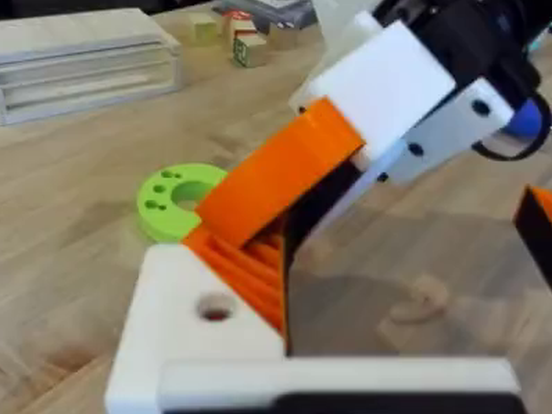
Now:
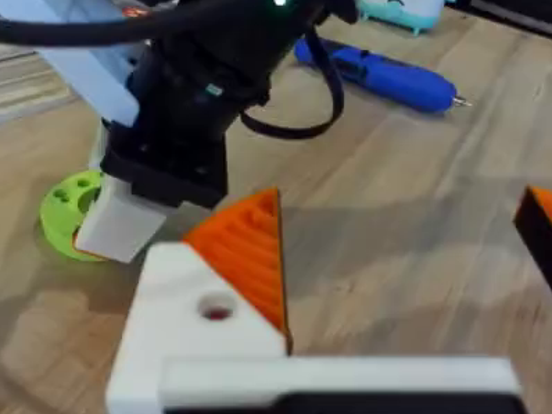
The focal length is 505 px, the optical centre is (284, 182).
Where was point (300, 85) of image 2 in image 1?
hidden
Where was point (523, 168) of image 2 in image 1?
out of view
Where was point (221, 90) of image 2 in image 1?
moved
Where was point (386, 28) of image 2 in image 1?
hidden
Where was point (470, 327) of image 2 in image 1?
[546, 359]
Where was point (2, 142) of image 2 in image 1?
[111, 121]
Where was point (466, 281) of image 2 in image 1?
[546, 312]
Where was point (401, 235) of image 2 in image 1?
[481, 257]
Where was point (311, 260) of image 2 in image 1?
[386, 268]
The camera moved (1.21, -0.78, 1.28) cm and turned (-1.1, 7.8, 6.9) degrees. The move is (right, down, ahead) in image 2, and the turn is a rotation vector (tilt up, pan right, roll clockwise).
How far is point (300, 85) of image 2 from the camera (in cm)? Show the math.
Same point in image 1: hidden, so can't triangulate
Depth by eye ≈ 60.8 cm
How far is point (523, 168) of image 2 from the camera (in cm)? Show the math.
Same point in image 1: out of view, so can't triangulate
Depth by eye ≈ 52.7 cm
